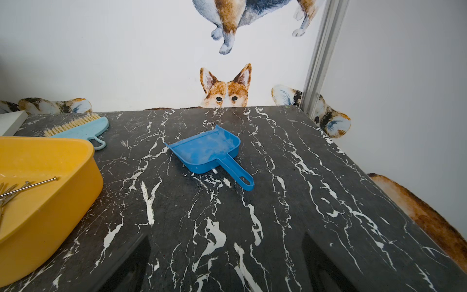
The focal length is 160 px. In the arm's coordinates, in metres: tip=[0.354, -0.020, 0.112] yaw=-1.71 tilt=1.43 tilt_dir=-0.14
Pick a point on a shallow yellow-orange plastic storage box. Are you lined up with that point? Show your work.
Shallow yellow-orange plastic storage box: pixel (42, 214)
Where the gripper would land if it went straight down: below the image
Gap right in the image ≈ -0.180 m
Gap up in the image ≈ 0.044 m
Image right, in the arm's axes = (cos(yaw), sin(yaw)) = (cos(-1.71), sin(-1.71)) = (-0.139, -0.990)
Image up, in the arm's axes = (-sin(yaw), cos(yaw)) = (0.990, -0.139)
Move = gap right · image right + gap up · image up = -0.180 · (-0.139, -0.990) + 0.044 · (0.990, -0.139) = (0.069, 0.172) m
Target = tip + move = (0.354, -0.020) + (0.069, 0.172) = (0.423, 0.152) m
Length of the move = √(0.069² + 0.172²) = 0.185 m
Lined up (within 0.02 m)? 0.185 ≥ 0.02, so no
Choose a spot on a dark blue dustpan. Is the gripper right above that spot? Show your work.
Dark blue dustpan: pixel (208, 150)
Where the gripper would land if it went straight down: below the image
Gap right in the image ≈ -0.039 m
Gap up in the image ≈ 0.212 m
Image right, in the arm's axes = (cos(yaw), sin(yaw)) = (cos(-1.71), sin(-1.71)) = (-0.139, -0.990)
Image up, in the arm's axes = (-sin(yaw), cos(yaw)) = (0.990, -0.139)
Move = gap right · image right + gap up · image up = -0.039 · (-0.139, -0.990) + 0.212 · (0.990, -0.139) = (0.215, 0.009) m
Target = tip + move = (0.354, -0.020) + (0.215, 0.009) = (0.569, -0.011) m
Length of the move = √(0.215² + 0.009²) = 0.215 m
Lined up (within 0.02 m)? 0.215 ≥ 0.02, so no
